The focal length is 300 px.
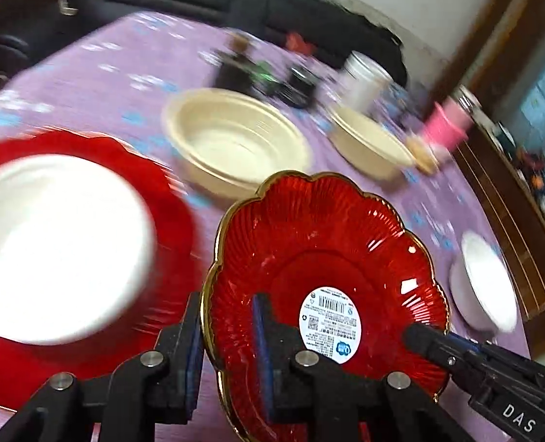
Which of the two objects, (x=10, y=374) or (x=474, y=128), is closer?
(x=10, y=374)

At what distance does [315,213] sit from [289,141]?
16.6 cm

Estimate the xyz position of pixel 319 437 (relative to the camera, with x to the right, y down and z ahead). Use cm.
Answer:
(1.2, 4.7, 5.3)

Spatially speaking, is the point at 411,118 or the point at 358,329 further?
the point at 411,118

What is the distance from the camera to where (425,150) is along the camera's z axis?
0.545 metres

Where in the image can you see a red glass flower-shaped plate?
(331,265)

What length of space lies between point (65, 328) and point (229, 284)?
0.084m

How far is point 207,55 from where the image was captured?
1.560 feet

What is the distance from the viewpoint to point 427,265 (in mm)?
182

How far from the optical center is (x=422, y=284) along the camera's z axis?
18.1 cm

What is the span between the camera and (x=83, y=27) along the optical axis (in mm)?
1000

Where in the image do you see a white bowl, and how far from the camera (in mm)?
(48,245), 165 mm

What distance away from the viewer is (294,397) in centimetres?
7.0

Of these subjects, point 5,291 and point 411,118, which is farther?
point 411,118

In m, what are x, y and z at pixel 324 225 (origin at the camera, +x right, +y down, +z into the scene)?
(0.031, 0.003, 0.178)

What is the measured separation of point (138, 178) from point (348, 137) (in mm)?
278

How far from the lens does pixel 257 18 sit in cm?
119.4

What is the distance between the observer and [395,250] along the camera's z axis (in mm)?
190

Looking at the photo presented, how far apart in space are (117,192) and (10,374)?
0.137m
